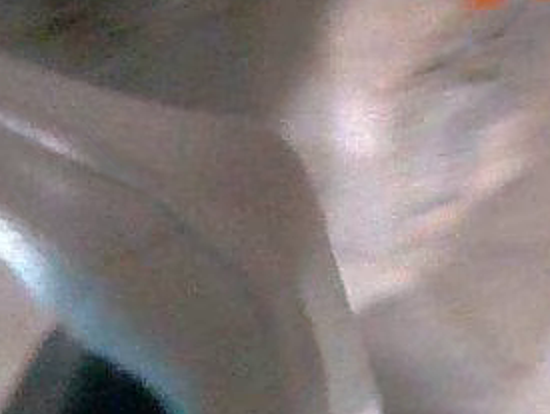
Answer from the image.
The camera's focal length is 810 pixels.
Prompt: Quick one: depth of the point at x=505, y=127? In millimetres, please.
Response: 838 mm

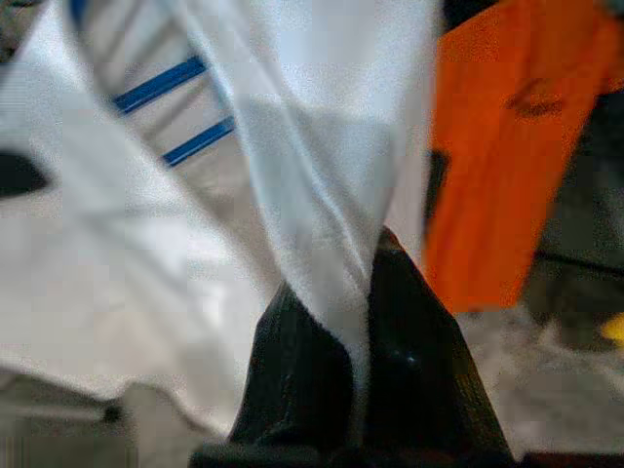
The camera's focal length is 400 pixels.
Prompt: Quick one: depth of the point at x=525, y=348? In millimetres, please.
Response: 913 mm

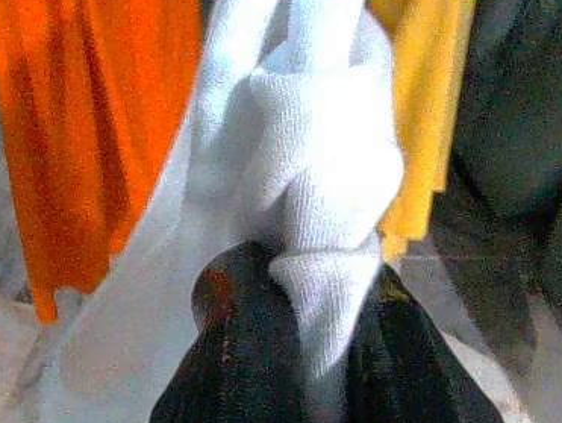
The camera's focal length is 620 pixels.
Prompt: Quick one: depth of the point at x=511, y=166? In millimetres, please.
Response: 1015 mm

